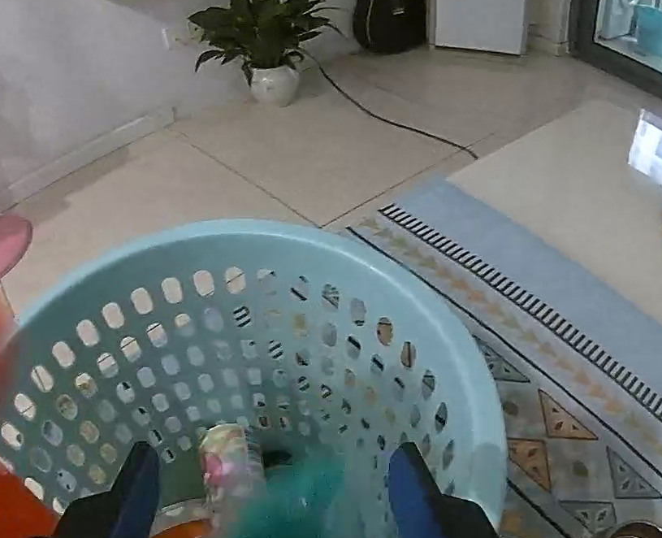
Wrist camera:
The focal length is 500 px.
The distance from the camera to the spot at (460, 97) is 188.4 centimeters.
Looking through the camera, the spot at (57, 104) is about 146.0 centimeters away.
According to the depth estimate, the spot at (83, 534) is 7.2 centimeters from the camera.
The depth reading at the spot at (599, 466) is 42.2 centimeters.
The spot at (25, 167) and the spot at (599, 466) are 178.8 centimeters apart.
